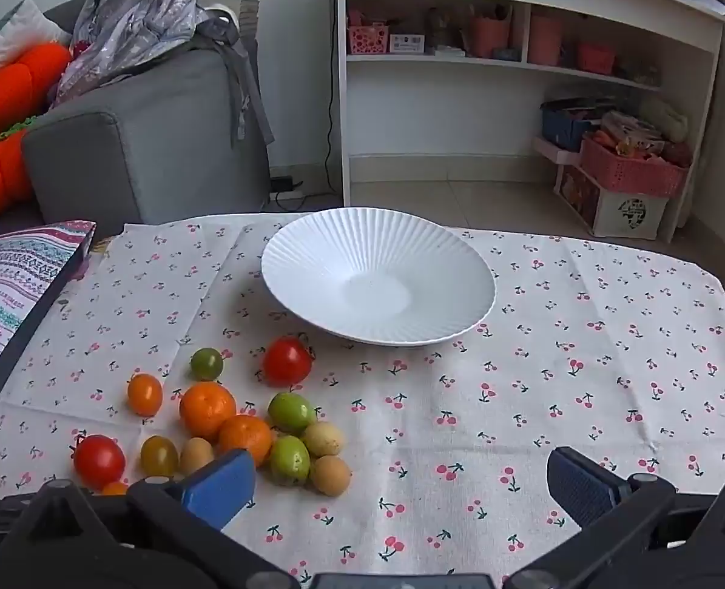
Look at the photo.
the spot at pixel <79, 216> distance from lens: 21.5 in.
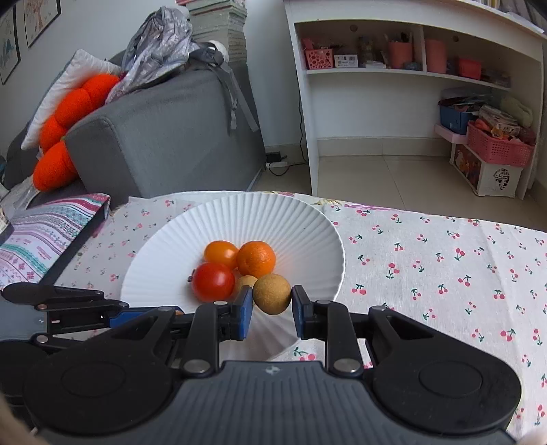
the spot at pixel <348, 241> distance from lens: 10.4 in.
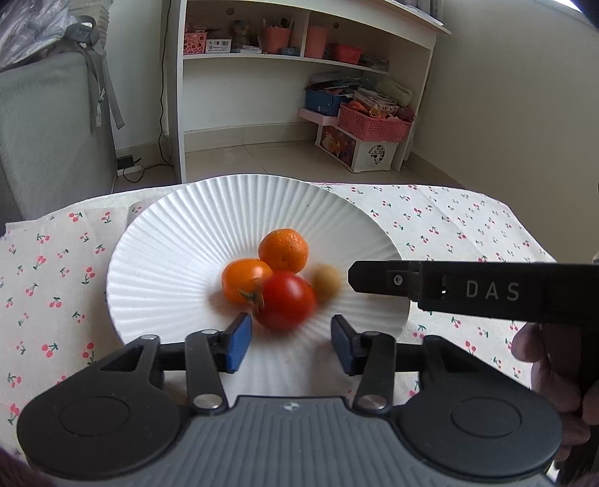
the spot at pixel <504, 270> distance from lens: 2.6 in.
